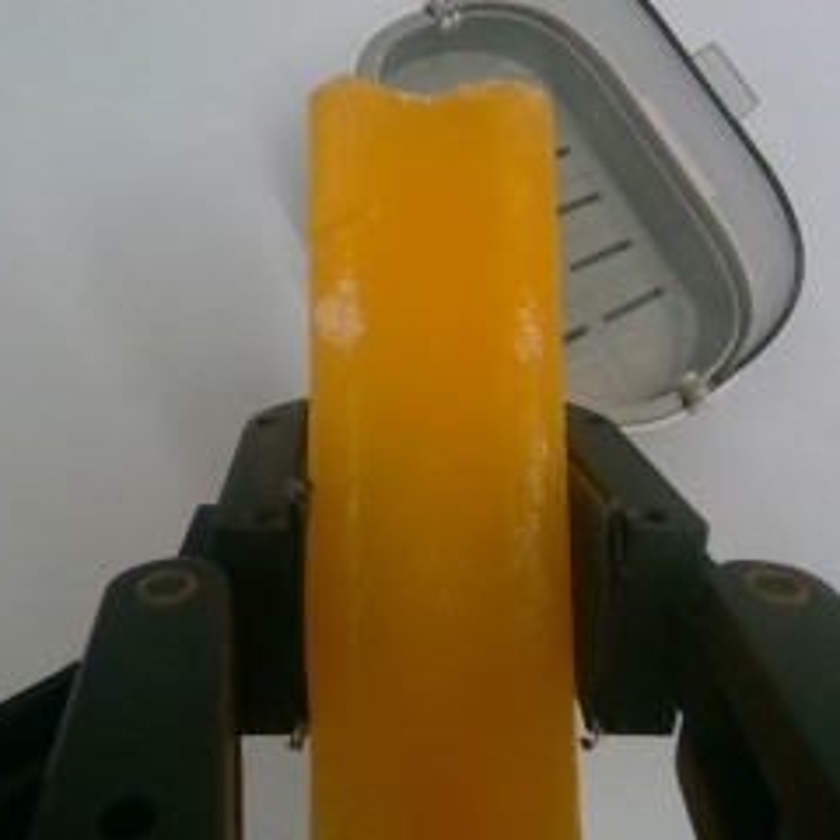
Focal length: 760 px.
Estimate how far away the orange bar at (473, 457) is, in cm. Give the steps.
Physical span ~ 2.9 cm
Edges: (310, 463), (565, 455)
Span in pixels = sqrt((565 - 310)**2 + (463 - 455)**2) = 255 px
Depth = focal length * physical span / span in pixels = 760 * 2.9 / 255 = 8.6 cm
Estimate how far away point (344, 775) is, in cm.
8.2
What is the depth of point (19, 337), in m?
0.225
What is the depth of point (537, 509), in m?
0.085
